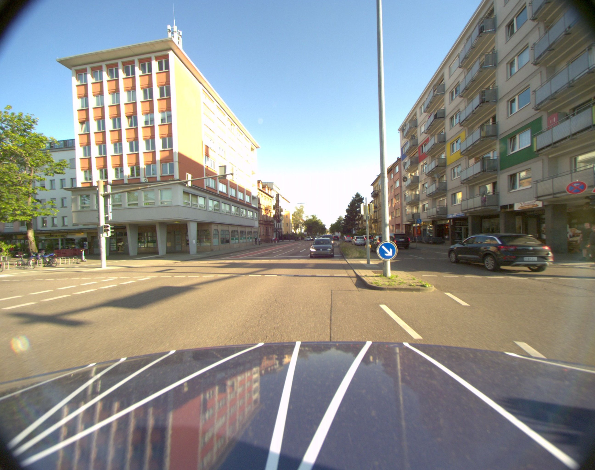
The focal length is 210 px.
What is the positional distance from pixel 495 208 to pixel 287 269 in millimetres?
18025

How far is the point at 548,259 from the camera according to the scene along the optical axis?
726 centimetres

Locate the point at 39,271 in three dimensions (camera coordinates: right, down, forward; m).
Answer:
(-19.20, 2.51, 15.49)

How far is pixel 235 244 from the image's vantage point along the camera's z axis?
35950mm

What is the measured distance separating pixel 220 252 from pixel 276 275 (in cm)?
2062

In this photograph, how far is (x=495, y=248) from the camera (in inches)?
332

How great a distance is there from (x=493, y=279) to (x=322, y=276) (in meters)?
6.26

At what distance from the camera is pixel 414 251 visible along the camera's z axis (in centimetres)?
2081

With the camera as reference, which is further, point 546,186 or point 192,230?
point 192,230

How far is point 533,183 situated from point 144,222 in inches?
1410

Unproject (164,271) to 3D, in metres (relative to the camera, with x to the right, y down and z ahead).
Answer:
(-8.02, 2.03, 12.45)

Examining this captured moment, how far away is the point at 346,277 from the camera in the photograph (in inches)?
333

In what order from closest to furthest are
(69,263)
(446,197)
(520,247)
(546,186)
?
(520,247) → (546,186) → (69,263) → (446,197)

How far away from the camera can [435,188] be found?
24.7 meters

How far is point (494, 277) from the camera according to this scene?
26.7ft

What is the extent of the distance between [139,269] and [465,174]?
28274mm

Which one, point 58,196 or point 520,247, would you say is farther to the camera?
point 58,196

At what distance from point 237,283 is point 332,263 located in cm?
697

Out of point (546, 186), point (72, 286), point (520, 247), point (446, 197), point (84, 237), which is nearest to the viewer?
point (520, 247)

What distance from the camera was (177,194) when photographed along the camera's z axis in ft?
72.6

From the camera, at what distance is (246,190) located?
4120 cm

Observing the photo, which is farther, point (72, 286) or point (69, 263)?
point (69, 263)

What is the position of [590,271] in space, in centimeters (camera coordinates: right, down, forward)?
(1259, 146, 902)
